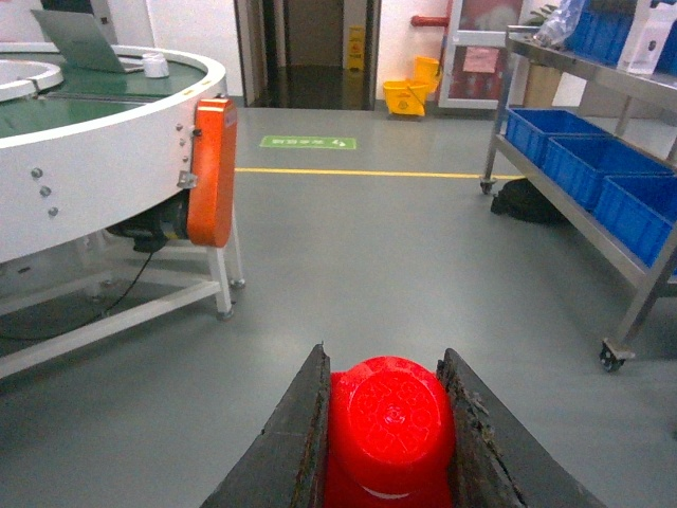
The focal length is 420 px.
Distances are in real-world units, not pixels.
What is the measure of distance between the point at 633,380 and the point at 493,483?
1765 mm

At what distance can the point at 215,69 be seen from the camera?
1.584m

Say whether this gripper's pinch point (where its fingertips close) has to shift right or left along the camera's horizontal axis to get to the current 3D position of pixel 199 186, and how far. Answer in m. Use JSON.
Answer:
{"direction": "left", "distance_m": 0.432}

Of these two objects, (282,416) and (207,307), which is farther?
(207,307)

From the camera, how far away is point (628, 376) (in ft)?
4.894

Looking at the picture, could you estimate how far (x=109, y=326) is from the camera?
1396 mm

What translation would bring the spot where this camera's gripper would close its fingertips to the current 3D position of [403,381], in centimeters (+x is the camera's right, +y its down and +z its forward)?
(0.3, 0.1, -1.6)

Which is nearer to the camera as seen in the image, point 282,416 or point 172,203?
point 282,416

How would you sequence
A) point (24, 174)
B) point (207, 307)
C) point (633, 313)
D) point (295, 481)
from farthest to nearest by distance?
point (207, 307)
point (633, 313)
point (24, 174)
point (295, 481)

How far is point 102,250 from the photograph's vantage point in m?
1.736

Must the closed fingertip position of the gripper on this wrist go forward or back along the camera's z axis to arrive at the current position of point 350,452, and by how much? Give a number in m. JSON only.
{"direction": "back", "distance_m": 0.024}

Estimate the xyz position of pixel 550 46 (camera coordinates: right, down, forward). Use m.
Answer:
(0.985, -1.044, 1.994)

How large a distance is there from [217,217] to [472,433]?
4.205ft

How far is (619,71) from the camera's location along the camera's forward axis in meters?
1.512

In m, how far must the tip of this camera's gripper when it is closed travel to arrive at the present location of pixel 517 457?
0.040

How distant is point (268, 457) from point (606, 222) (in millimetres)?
1814

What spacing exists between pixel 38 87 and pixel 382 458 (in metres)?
1.730

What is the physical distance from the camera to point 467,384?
0.259 ft

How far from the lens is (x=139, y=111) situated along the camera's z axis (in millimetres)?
1054

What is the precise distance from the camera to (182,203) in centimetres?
126.6

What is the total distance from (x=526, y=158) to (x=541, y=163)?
0.117m

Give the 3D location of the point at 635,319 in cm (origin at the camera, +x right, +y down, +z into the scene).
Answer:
(95.1, 17.3, 137.1)

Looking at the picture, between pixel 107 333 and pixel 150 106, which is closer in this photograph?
pixel 150 106

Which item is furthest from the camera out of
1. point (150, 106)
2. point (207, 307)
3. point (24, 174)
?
point (207, 307)

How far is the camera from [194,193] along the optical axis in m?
1.252

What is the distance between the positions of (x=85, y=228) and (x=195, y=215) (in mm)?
311

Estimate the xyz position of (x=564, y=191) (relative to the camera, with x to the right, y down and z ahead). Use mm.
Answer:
(963, -325, 1835)
